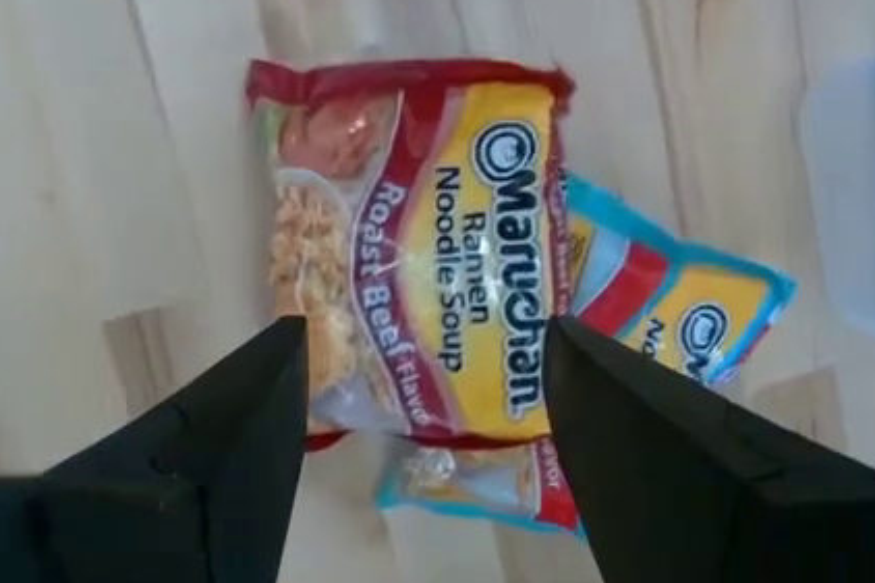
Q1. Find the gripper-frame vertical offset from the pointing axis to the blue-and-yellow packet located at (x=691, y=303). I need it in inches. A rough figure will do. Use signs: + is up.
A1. -2

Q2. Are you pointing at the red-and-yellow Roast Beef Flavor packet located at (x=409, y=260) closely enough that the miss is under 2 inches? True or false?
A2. True

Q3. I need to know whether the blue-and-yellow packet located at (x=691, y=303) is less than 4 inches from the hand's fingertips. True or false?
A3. False

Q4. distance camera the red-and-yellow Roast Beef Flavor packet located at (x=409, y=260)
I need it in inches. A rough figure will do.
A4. 9

